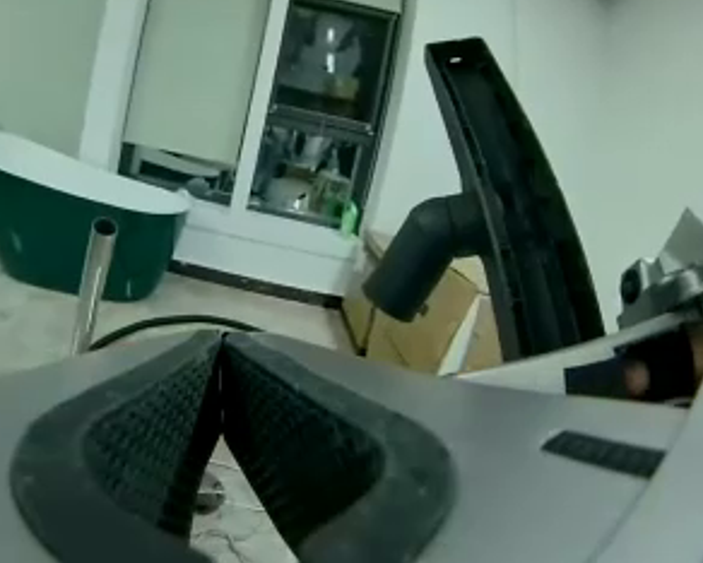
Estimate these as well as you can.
How far from the camera would you say the wand seen at (97, 280) is? Answer in feet. Format: JSON
=> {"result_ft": 1.3}
What is the distance between the camera and the spot at (49, 321)? Answer in feet. Format: JSON
=> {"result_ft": 4.0}
Please report the distance between the lens and the spot at (258, 200). Answer in feet. Format: JSON
=> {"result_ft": 7.3}
For the spot at (186, 121) and the spot at (331, 285), which is farther from the camera? Format: JSON
=> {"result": "spot at (331, 285)"}
